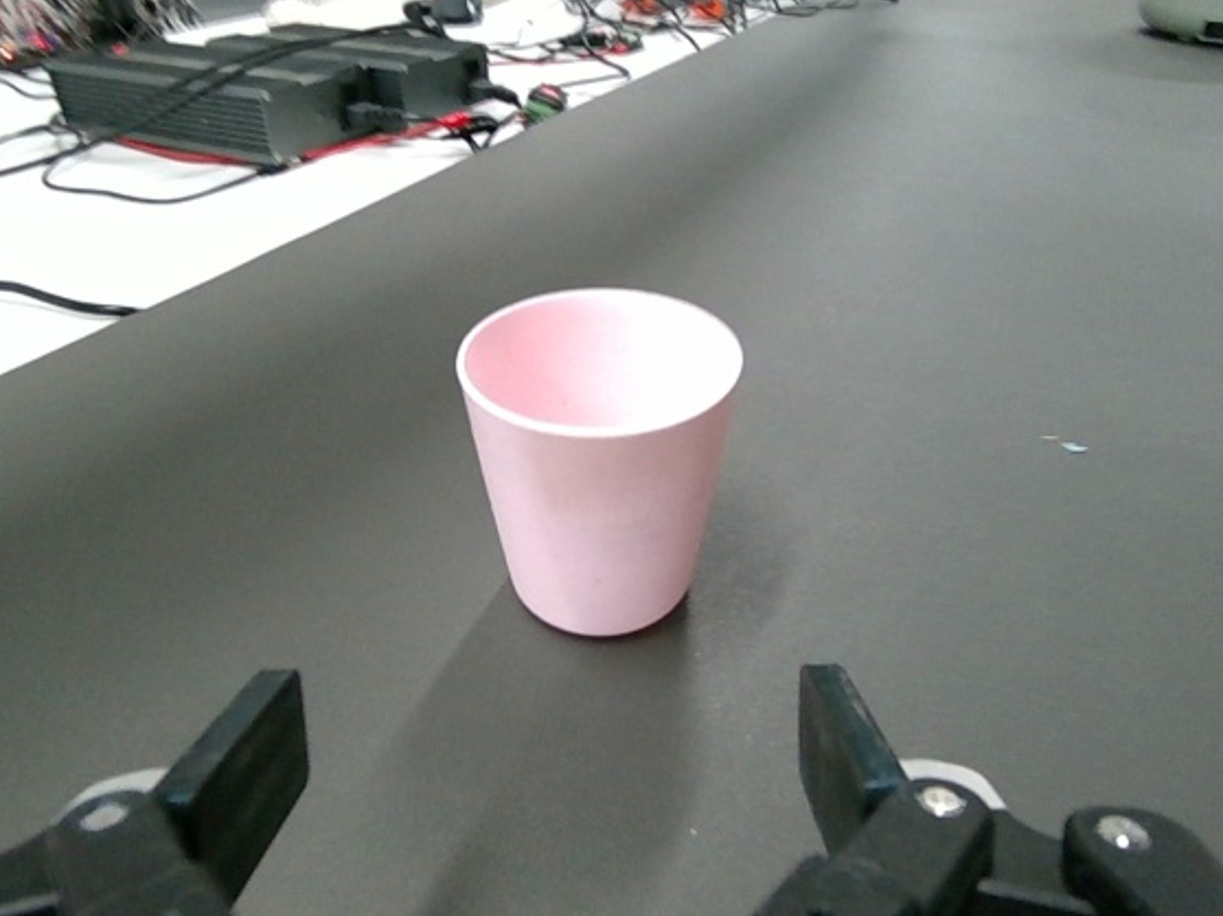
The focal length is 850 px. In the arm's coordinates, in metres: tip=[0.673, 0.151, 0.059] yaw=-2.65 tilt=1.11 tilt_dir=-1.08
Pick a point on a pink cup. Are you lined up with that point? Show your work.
Pink cup: at (595, 388)
Going straight down, the gripper lands at: (569, 869)
Offset right in the image ≈ 0.006 m
Offset up in the image ≈ 0.120 m
Image right, in the arm's axes = (cos(yaw), sin(yaw)) = (cos(-2.65), sin(-2.65)) = (-0.882, -0.472)
Image up, in the arm's axes = (-sin(yaw), cos(yaw)) = (0.472, -0.882)
Move = offset right * image right + offset up * image up = 0.006 * (-0.882, -0.472) + 0.120 * (0.472, -0.882) = (0.051, -0.109) m
New position = tip + move = (0.673, 0.151) + (0.051, -0.109) = (0.724, 0.042) m
Length of the move = sqrt(0.051^2 + (-0.109)^2) = 0.120 m
Lined up (within 0.02 m)? 0.120 >= 0.02, so no
